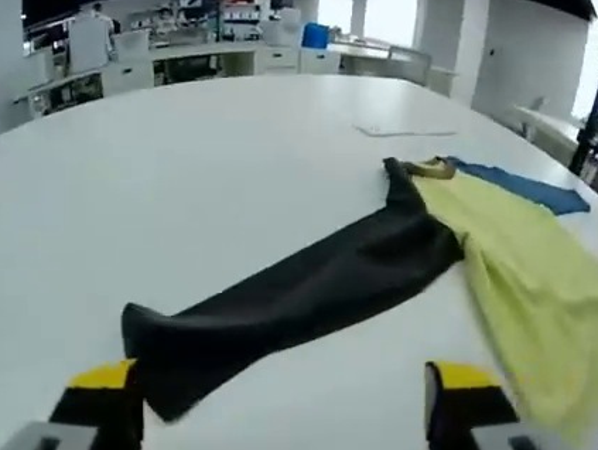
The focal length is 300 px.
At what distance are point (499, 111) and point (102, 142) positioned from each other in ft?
18.05

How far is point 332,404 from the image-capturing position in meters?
0.16

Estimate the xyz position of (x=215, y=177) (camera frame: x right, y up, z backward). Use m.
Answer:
(-0.105, 0.061, -0.366)

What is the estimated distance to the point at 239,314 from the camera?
210 millimetres

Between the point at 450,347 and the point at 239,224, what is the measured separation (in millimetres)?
226

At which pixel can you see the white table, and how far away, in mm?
(27, 234), 250 mm

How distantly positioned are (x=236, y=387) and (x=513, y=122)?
3.65m

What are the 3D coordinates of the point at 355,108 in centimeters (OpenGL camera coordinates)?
(14.2, 28.8, -68.8)

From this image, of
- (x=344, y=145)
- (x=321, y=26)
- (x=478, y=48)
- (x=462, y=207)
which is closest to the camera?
(x=462, y=207)

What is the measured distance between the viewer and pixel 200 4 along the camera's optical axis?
4.49 m

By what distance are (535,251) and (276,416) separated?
37.0 cm

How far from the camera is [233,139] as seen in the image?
0.47 metres

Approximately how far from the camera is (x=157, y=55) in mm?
1787

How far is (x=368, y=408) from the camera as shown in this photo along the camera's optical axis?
16.2 cm

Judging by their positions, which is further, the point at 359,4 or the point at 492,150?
the point at 359,4

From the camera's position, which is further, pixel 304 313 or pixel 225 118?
pixel 225 118

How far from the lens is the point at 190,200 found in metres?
0.32

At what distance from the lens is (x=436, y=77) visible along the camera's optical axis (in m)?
3.18
